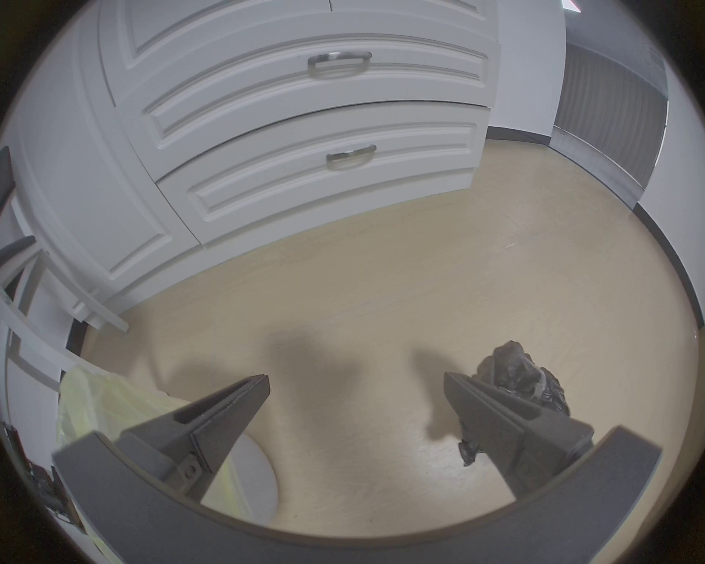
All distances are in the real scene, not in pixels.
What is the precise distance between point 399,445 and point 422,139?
583mm

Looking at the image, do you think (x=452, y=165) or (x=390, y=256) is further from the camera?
(x=452, y=165)

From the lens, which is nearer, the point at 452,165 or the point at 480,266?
the point at 480,266

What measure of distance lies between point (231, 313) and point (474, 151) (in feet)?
2.446

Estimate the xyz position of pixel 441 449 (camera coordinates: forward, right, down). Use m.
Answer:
(0.191, 0.120, 0.226)

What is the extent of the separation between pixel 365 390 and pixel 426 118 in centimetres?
54.3

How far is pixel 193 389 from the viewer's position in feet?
0.894

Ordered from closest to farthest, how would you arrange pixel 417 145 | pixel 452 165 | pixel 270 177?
pixel 270 177 < pixel 417 145 < pixel 452 165

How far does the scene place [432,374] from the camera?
257mm

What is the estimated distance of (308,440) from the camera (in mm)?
223

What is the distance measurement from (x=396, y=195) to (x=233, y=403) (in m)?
0.533

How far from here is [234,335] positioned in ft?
1.094

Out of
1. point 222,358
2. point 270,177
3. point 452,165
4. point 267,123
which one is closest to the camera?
point 267,123

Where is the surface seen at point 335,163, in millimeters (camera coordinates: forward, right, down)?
(362, -36, -252)

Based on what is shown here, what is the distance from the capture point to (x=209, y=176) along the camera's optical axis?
285 millimetres

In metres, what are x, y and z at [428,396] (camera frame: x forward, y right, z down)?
(0.240, 0.110, 0.164)

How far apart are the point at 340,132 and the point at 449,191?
38.4 cm

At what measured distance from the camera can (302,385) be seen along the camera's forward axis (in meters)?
0.272

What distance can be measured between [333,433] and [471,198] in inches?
26.53

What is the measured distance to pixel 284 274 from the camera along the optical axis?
0.407 metres

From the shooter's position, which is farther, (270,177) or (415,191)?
(415,191)

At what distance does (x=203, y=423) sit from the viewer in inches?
1.62

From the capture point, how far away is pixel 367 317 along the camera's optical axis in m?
0.325
